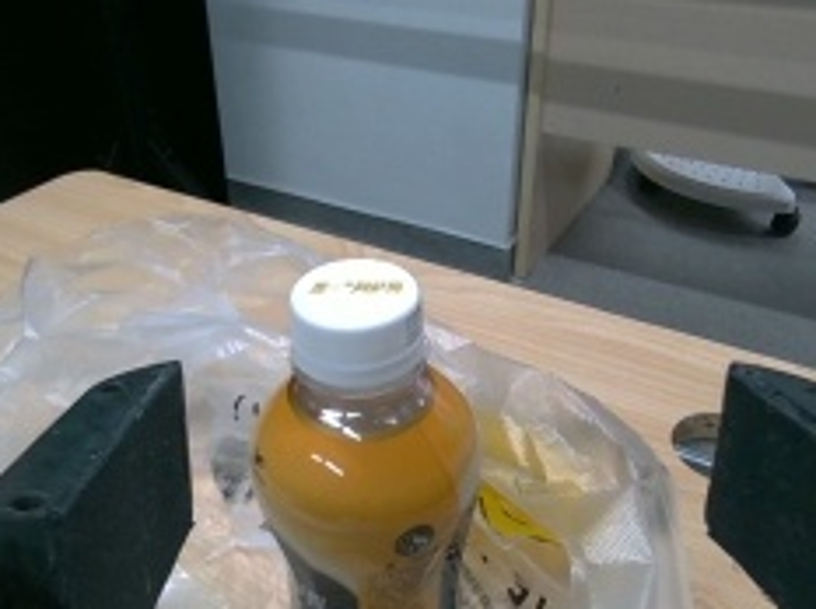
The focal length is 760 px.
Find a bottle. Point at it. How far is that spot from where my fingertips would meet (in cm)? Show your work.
Where the fingertips would meet: at (444, 404), depth ≈ 11.2 cm
Bottle: at (365, 432), depth ≈ 17.4 cm
Ahead = object depth − fingertip depth = 17.4 − 11.2 = 6.2 cm
Right of the fingertips ≈ -1.3 cm
Down from the fingertips ≈ 1.0 cm
Distance = √(ahead² + right² + down²) = √(6.2² + (-1.3)² + 1.0²) = 6.4 cm
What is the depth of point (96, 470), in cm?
7.2
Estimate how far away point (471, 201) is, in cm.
154.3
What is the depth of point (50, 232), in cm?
55.6
